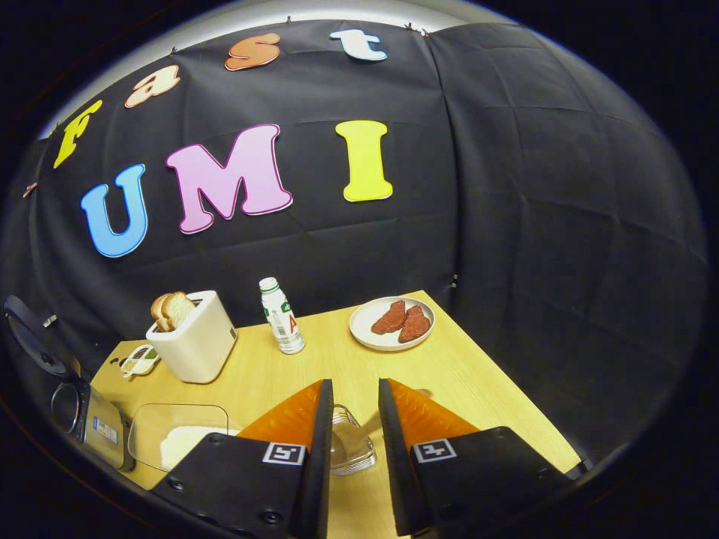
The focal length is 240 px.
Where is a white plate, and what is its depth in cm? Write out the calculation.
Position in the image: (365, 329)
Edge pixels: (349, 327), (434, 321)
Span in the image = √((434 − 349)² + (327 − 321)²) = 85 px
Actual span ≈ 20.5 cm
Depth = focal length × actual span ÷ span in the image = 240 × 20.5 ÷ 85 = 57.9 cm
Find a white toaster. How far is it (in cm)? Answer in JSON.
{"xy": [193, 340], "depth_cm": 40.1}
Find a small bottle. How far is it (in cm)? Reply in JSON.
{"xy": [282, 316], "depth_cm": 48.5}
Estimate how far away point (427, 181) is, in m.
0.737
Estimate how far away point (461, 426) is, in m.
0.076
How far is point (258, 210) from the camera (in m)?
0.632
